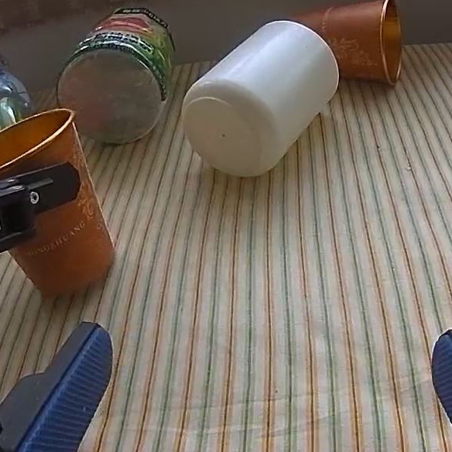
If this image were split down the middle into two tiles, which tile would hold the orange cup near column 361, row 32, right or left?
right
After a top-bottom mirror of this image, would the orange cup sit in the left or right half?
right
